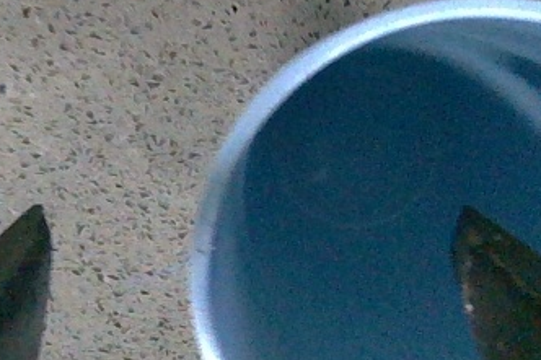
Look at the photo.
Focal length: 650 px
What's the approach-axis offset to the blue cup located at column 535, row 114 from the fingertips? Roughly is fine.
5cm

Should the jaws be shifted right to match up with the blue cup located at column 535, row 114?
yes

